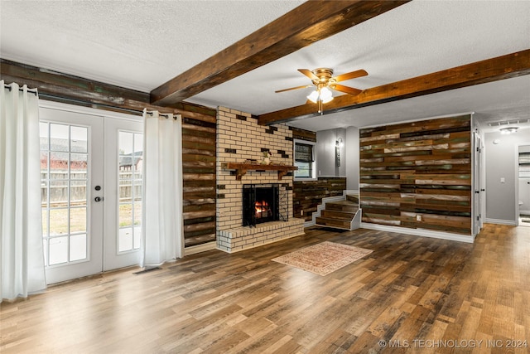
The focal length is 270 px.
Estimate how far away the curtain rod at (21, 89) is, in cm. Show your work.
Opposite edges: (3, 86), (37, 91)
Actual span ≈ 37.6 cm
Apparent span = √((37 - 3)² + (91 - 86)²) = 34 px
Distance from the camera = focal length · actual span / apparent span = 270 · 37.6 / 34 = 298.6 cm
